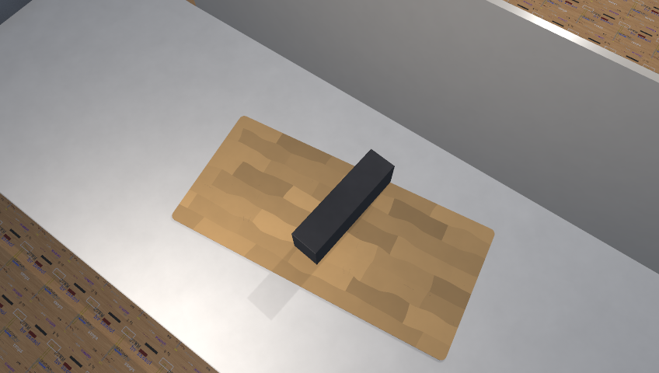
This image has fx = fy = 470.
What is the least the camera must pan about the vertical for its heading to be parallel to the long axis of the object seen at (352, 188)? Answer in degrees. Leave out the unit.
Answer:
41
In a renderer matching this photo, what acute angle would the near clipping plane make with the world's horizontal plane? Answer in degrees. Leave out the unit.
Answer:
24
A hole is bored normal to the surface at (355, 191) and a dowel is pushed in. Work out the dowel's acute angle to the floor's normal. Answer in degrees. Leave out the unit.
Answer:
0
